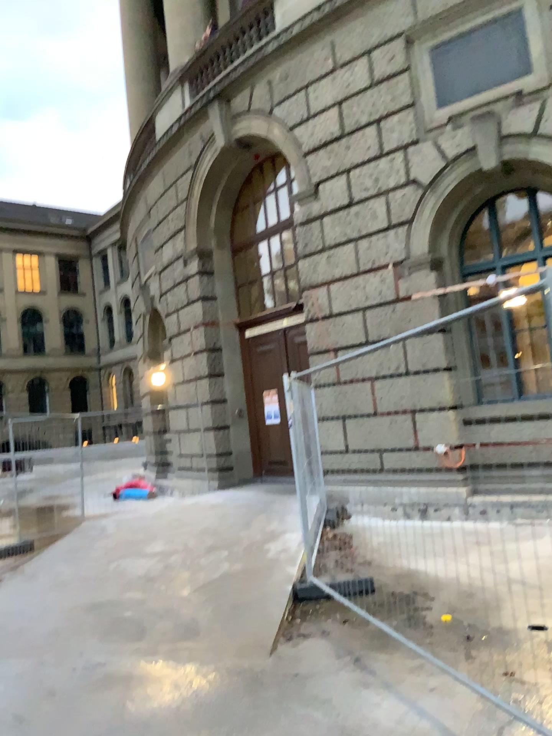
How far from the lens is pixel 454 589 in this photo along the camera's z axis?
3.13 m

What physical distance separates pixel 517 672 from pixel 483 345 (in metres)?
1.69

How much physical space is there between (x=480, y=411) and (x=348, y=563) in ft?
7.34

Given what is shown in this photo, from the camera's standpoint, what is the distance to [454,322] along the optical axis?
9.66 feet

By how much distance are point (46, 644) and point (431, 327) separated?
3.46m

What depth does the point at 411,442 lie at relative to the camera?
3.47m

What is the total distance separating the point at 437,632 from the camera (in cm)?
328

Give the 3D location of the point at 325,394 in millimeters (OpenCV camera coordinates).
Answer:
(398, 269, 4852)

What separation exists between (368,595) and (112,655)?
5.83 ft

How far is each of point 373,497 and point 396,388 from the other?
0.83 metres

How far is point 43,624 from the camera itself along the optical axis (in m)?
4.68

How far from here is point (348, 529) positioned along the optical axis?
4.57 m

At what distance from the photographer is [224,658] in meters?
3.96

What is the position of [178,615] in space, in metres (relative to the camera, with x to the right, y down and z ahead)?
(-0.75, 1.99, 4.77)

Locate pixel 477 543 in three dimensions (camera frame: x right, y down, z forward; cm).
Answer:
(97, 88, 293)

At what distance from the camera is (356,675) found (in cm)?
356

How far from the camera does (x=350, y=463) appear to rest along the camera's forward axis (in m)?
4.37
